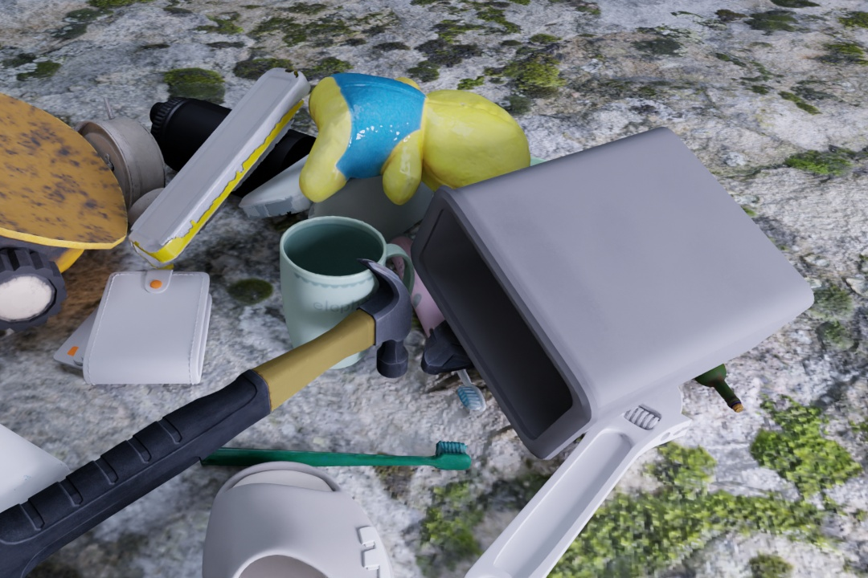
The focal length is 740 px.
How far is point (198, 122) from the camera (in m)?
0.76
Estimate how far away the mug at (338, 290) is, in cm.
59.3
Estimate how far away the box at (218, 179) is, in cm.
66.4
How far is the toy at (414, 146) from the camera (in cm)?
64.6
